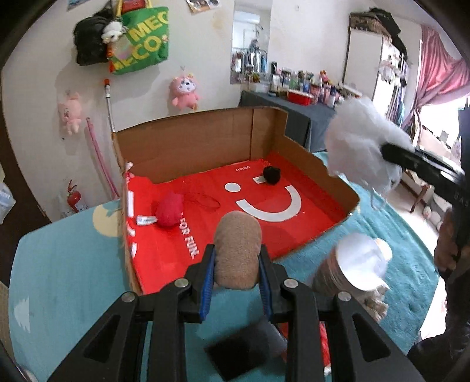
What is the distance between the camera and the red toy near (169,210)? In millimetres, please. about 274 millimetres
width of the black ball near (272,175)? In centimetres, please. about 3.8 centimetres
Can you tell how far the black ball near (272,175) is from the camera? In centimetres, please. about 37.2 centimetres
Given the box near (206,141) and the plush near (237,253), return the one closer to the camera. the plush
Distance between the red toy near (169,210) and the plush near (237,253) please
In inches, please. about 8.0 inches
